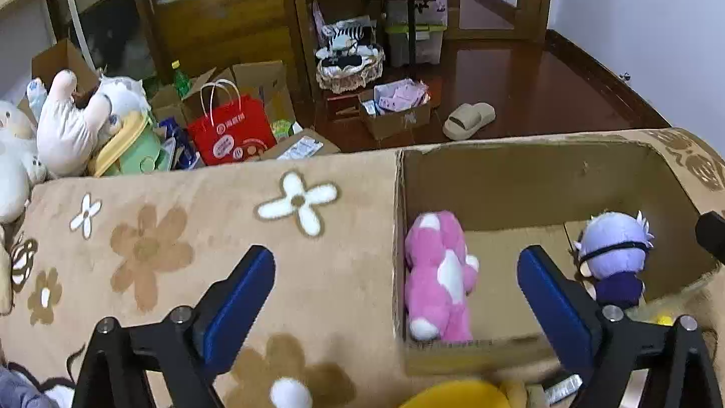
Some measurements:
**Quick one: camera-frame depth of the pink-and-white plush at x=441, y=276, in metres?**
Roughly 0.206 m

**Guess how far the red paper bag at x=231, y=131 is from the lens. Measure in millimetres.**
Roughly 781 mm

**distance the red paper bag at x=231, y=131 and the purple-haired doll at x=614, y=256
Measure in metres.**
Roughly 0.885 m

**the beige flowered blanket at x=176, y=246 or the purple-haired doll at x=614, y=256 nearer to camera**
The purple-haired doll

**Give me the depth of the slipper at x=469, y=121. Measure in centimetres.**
Roughly 106.0 cm

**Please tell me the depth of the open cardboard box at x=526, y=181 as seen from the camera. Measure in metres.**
Roughly 0.247 m

